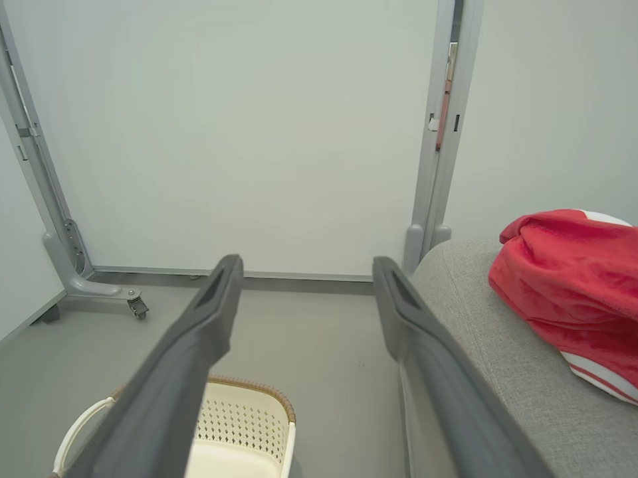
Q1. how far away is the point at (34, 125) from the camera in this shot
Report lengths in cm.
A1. 75.2 centimetres

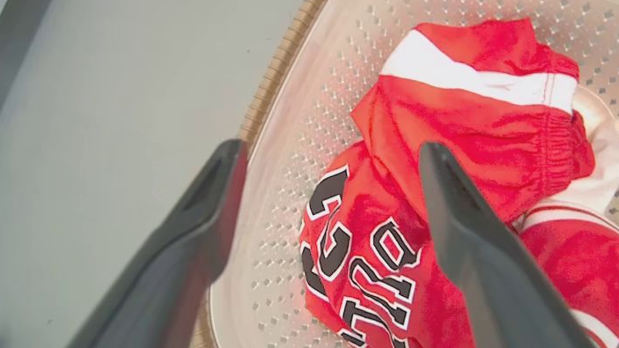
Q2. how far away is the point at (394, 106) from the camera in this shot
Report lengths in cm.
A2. 28.5 centimetres

